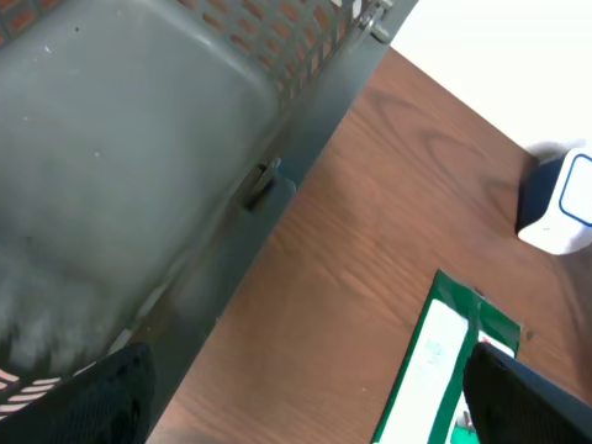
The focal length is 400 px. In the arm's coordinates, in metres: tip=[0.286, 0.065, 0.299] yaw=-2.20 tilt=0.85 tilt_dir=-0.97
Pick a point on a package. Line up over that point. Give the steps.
Package: at (424, 418)
Where the gripper would land: (184, 359)
Error right in the picture ~ 0.253 m
Error up in the picture ~ -0.057 m
Picture right, in the arm's axes = (cos(yaw), sin(yaw)) = (cos(-2.20), sin(-2.20)) = (-0.589, -0.808)
Picture up, in the arm's axes = (-sin(yaw), cos(yaw)) = (0.808, -0.589)
Move = error right * picture right + error up * picture up = 0.253 * (-0.589, -0.808) + (-0.057) * (0.808, -0.589) = (-0.195, -0.171) m
Target = tip + move = (0.286, 0.065) + (-0.195, -0.171) = (0.091, -0.106) m
Distance to move = sqrt((-0.195)**2 + (-0.171)**2) = 0.259 m
Lined up already (within 0.02 m)? 0.259 >= 0.02, so no
